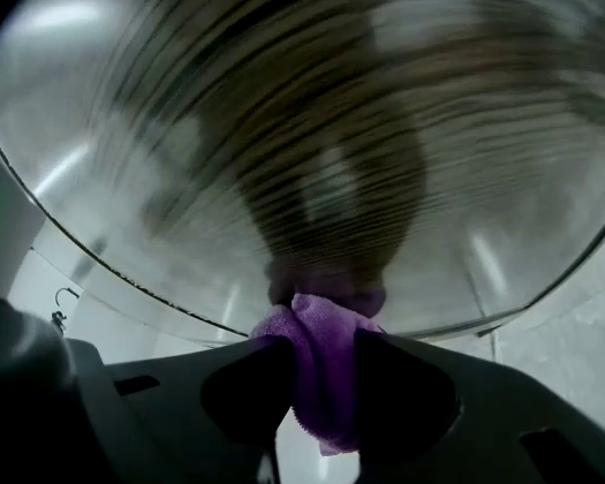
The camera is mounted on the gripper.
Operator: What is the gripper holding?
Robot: a purple cloth
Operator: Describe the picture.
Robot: A dark two-fingered gripper presses a bunched purple cloth against a shiny, streaked surface with a rounded edge, with white walls behind.
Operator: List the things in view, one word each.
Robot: gripper, cloth, surface, wall, hook
Operator: Estimate the real-world distance between pixel (317, 375) and pixel (324, 310). A rough figure will do. Reply in plain English.
Robot: Looks like 4 cm.
Operator: Tell me how far it is between pixel (304, 342) and pixel (350, 357). A rough figure will do. Reply in plain English.
Robot: My estimate is 3 cm.
Operator: Estimate the real-world distance between pixel (318, 390) and pixel (312, 339). A rough figure will do. Reply in plain English.
Robot: Estimated: 3 cm.
Operator: How much is the distance from pixel (272, 338) to the cloth seen at (323, 318)? A rough figure will do. Reply in plain English.
Robot: I get 3 cm.
